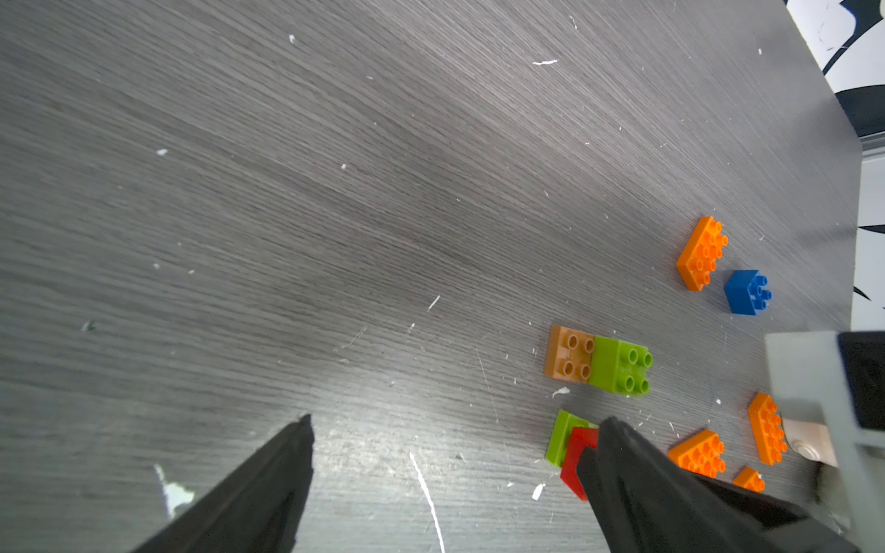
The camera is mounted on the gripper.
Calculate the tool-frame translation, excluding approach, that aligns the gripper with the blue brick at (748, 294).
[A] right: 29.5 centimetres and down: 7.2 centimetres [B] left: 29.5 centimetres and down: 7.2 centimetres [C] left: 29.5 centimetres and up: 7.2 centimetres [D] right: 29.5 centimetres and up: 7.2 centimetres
A

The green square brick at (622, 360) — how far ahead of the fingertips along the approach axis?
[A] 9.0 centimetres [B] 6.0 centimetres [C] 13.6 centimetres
A

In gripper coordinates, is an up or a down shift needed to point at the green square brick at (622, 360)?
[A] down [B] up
A

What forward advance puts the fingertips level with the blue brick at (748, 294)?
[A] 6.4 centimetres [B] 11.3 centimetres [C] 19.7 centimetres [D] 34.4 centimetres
C

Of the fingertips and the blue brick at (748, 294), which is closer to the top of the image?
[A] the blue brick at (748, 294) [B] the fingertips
A

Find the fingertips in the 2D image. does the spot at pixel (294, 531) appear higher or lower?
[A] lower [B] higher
A

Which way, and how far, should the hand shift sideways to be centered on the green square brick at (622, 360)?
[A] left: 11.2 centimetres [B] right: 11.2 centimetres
B

